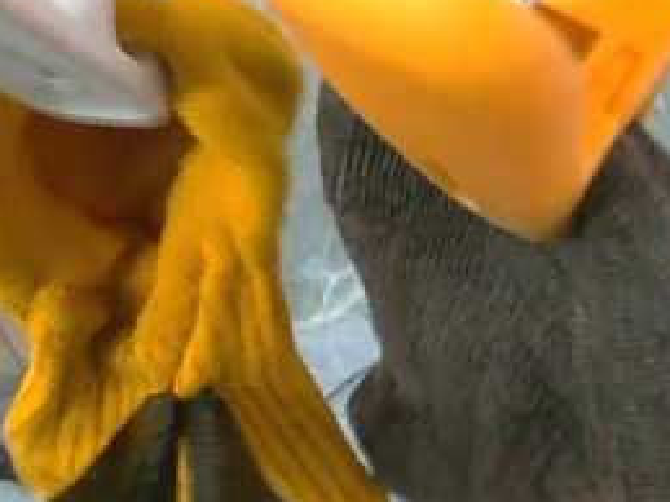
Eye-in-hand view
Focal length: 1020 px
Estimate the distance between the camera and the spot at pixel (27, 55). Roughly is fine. Its depth is about 0.11 m.
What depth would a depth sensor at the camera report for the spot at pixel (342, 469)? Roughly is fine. The camera is 0.15 m from the spot at pixel (342, 469).
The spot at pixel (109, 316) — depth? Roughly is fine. 0.15 m from the camera.
